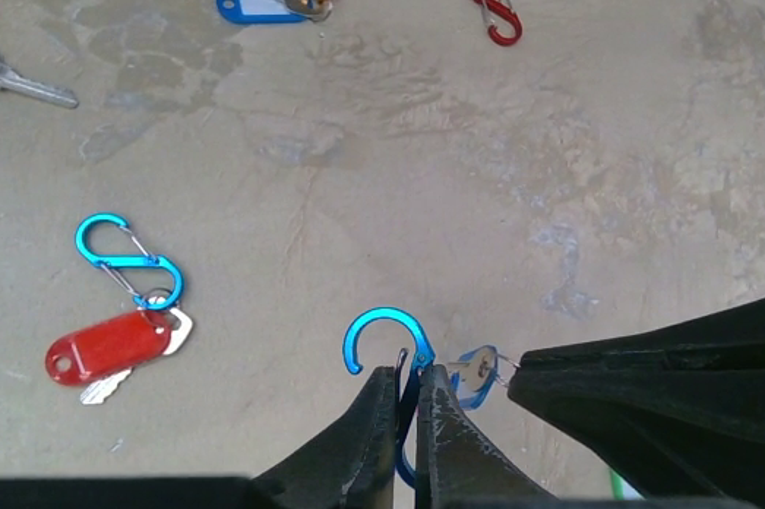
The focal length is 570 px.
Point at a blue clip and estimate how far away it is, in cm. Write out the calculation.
Location: (111, 264)
Edge pixels: (85, 221), (176, 303)
Apparent span = sqrt((176 - 85)^2 + (303 - 221)^2) = 122 px
Actual span ≈ 5.3 cm
Distance from the camera = focal length * actual span / apparent span = 570 * 5.3 / 122 = 24.8 cm
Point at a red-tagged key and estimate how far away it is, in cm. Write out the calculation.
Location: (103, 350)
Edge pixels: (100, 324), (117, 372)
Apparent span = sqrt((117 - 100)^2 + (372 - 324)^2) = 51 px
Actual span ≈ 2.2 cm
Distance from the camera = focal length * actual span / apparent span = 570 * 2.2 / 51 = 24.6 cm
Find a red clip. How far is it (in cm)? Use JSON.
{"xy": [499, 6], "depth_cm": 34.2}
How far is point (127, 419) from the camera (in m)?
0.241
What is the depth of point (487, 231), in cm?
31.7
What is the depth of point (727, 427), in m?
0.112
